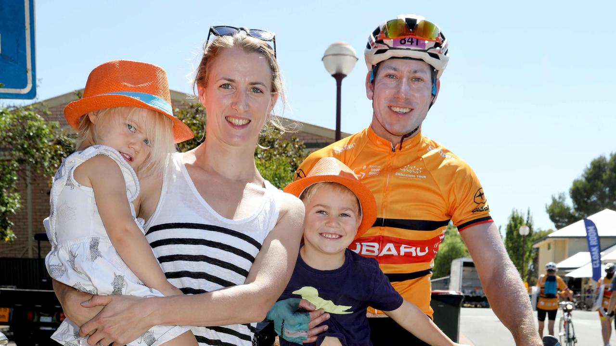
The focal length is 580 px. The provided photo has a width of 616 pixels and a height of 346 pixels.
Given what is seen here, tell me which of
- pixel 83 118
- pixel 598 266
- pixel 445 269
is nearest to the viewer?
pixel 83 118

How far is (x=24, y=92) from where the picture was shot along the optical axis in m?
4.45

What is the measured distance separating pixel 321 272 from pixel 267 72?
3.59ft

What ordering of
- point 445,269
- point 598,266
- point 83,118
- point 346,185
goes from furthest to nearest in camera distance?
point 445,269 > point 598,266 > point 346,185 > point 83,118

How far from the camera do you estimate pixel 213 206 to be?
2629 millimetres

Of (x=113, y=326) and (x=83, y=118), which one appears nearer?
(x=113, y=326)

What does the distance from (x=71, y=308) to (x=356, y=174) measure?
192 cm

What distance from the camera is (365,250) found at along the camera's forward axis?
3533mm

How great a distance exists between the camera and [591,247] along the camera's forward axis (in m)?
24.4

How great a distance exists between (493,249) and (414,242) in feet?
1.53

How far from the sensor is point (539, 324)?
16.5 metres

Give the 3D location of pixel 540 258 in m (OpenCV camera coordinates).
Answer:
(27.15, 10.02, 67.31)

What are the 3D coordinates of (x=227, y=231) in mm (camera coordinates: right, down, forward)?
(-358, 260, 2564)

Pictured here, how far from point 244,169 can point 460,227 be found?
55.5 inches

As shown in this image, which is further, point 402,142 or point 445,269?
point 445,269

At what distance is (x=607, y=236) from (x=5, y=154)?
27743mm

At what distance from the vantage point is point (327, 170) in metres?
3.27

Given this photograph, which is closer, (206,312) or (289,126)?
(206,312)

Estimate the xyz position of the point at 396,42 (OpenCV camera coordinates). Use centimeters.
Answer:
(56, -83, 366)

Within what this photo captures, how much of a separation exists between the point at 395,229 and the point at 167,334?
1655 millimetres

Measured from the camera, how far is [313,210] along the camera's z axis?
3.24 meters

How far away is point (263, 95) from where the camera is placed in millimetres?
2854

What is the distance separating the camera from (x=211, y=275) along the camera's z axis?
2.51 metres
